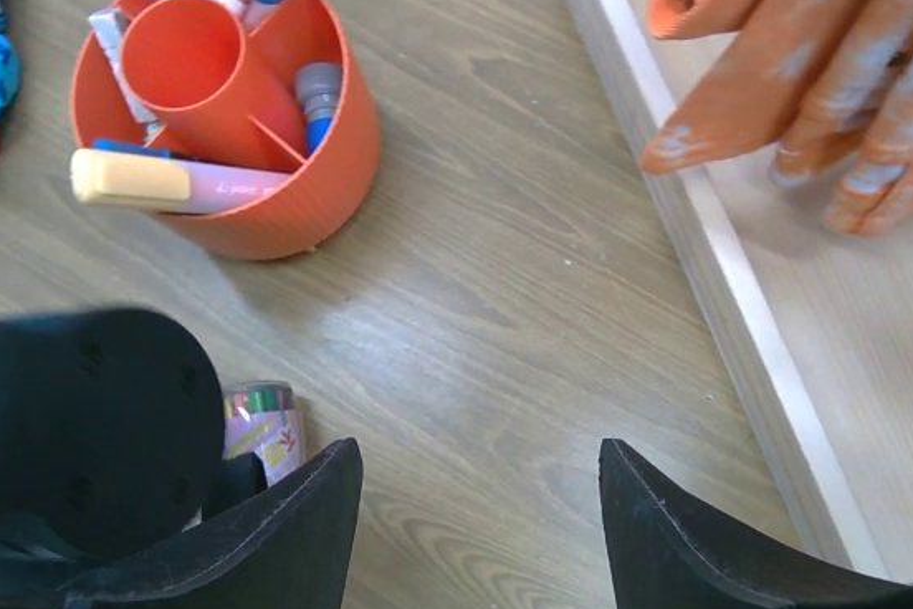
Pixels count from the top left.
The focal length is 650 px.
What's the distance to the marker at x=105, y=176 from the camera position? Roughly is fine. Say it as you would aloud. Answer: Twenty-seven centimetres
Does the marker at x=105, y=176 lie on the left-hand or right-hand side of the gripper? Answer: Left
